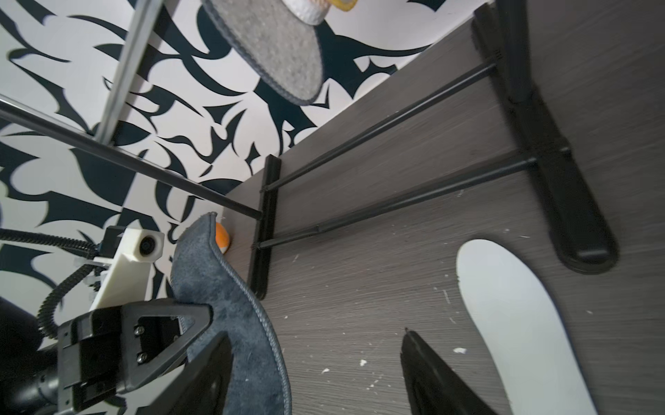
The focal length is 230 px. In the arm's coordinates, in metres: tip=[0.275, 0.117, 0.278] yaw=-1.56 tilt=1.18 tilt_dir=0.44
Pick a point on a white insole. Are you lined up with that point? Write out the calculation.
White insole: at (509, 304)
Going straight down, the gripper lands at: (489, 353)
Gap right in the image ≈ 0.033 m
Gap up in the image ≈ 0.042 m
Image right, in the arm's axes = (cos(yaw), sin(yaw)) = (cos(-1.56), sin(-1.56)) = (0.011, -1.000)
Image up, in the arm's axes = (-sin(yaw), cos(yaw)) = (1.000, 0.011)
Move = gap right * image right + gap up * image up = 0.033 * (0.011, -1.000) + 0.042 * (1.000, 0.011) = (0.042, -0.033) m
Goal = tip + move = (0.275, 0.117) + (0.042, -0.033) = (0.317, 0.084) m
Length of the move = sqrt(0.042^2 + (-0.033)^2) = 0.053 m
Lined up (within 0.02 m)? 0.053 >= 0.02, so no
